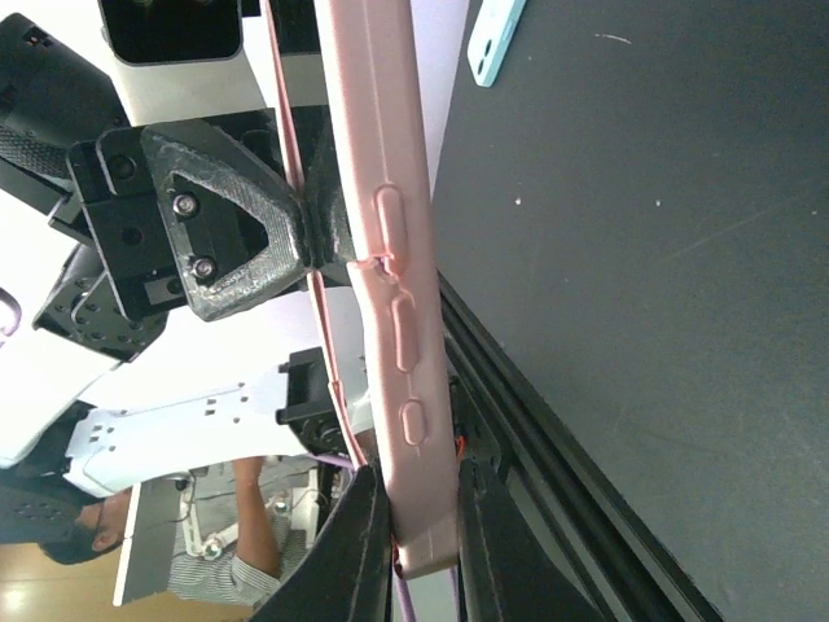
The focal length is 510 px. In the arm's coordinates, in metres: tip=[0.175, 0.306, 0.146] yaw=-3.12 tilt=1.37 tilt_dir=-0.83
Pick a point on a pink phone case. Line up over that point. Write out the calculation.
Pink phone case: pixel (367, 35)
Spot straight below the gripper: right of the picture
Gap right in the picture ≈ 0.050 m, ignoring height (the point only appears left of the landing spot because of the viewpoint)
Gap up in the picture ≈ 0.052 m
Picture right, in the arm's axes = (cos(yaw), sin(yaw)) = (cos(-3.12), sin(-3.12)) = (-1.000, -0.022)
Picture up, in the arm's axes = (-sin(yaw), cos(yaw)) = (0.022, -1.000)
Move = gap right × picture right + gap up × picture up = 0.050 × (-1.000, -0.022) + 0.052 × (0.022, -1.000) = (-0.049, -0.053) m
Goal = tip + move = (0.175, 0.306) + (-0.049, -0.053) = (0.126, 0.253) m
Length of the move = √((-0.049)² + (-0.053)²) = 0.072 m
Lined up already (within 0.02 m)? 0.072 ≥ 0.02, so no
